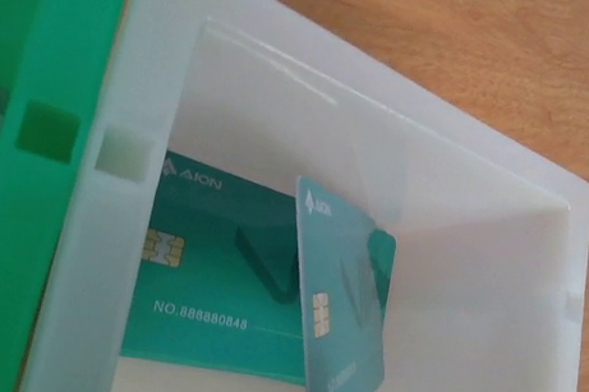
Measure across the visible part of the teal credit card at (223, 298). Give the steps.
True size ≈ 5.4 cm
Edge pixels: (212, 366), (243, 179)
Apparent size = sqrt((243 - 212)^2 + (366 - 179)^2) = 190 px
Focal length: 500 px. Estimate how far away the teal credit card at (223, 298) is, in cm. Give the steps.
Depth = focal length * true size / apparent size = 500 * 5.4 / 190 = 14.2 cm
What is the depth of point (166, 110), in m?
0.074
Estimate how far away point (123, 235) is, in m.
0.069
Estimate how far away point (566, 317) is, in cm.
12.6
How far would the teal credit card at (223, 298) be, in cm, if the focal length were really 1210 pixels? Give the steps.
Depth = focal length * true size / apparent size = 1210 * 5.4 / 190 = 34.4 cm
